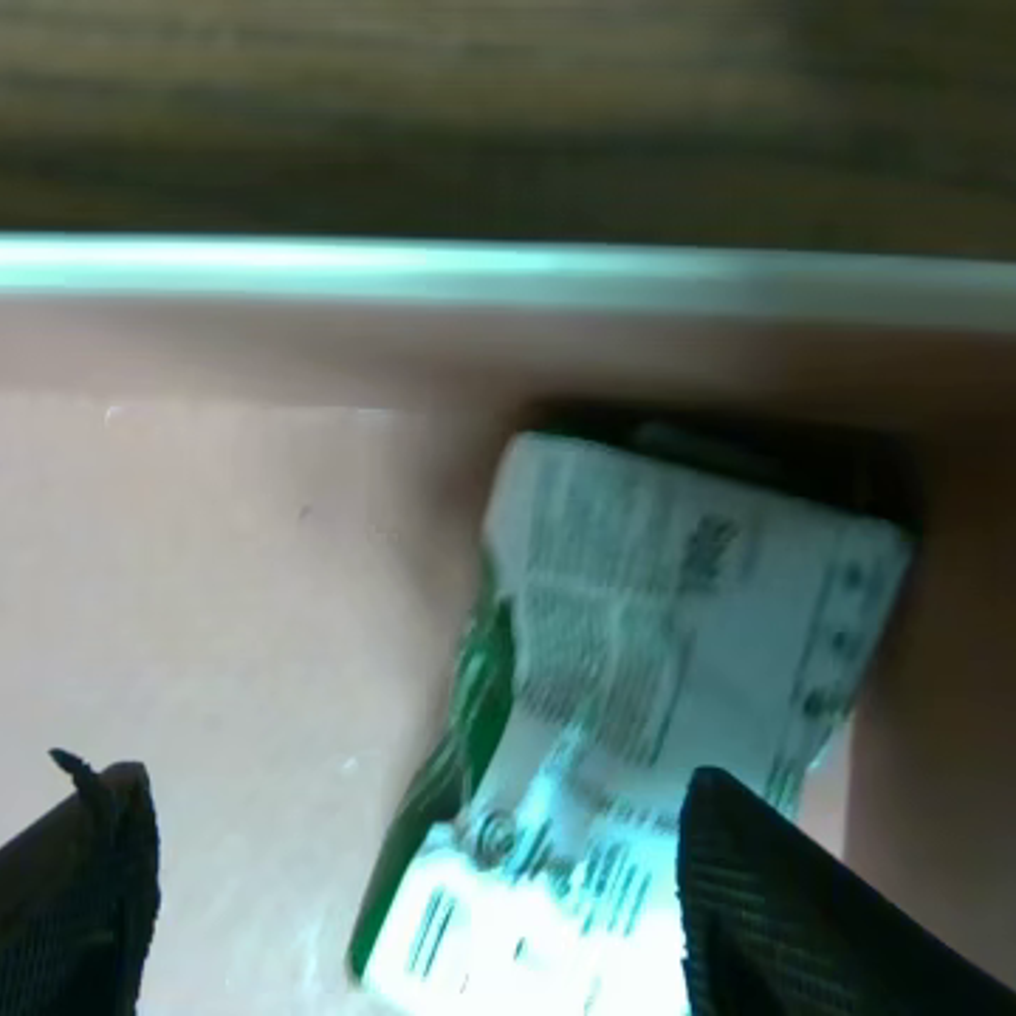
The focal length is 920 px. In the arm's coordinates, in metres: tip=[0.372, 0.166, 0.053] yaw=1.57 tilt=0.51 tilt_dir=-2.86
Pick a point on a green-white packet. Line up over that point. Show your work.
Green-white packet: at (687, 596)
Going straight down, the gripper lands at: (454, 767)
Error right in the image ≈ 0.031 m
Error up in the image ≈ 0.024 m
Image right, in the arm's axes = (cos(yaw), sin(yaw)) = (cos(1.57), sin(1.57)) = (0.001, 1.000)
Image up, in the arm's axes = (-sin(yaw), cos(yaw)) = (-1.000, 0.001)
Move = error right * image right + error up * image up = 0.031 * (0.001, 1.000) + 0.024 * (-1.000, 0.001) = (-0.024, 0.031) m
New position = tip + move = (0.372, 0.166) + (-0.024, 0.031) = (0.348, 0.197) m
Distance to move = sqrt((-0.024)^2 + 0.031^2) = 0.039 m
Lined up before moving (within 0.02 m)? 0.039 >= 0.02, so no
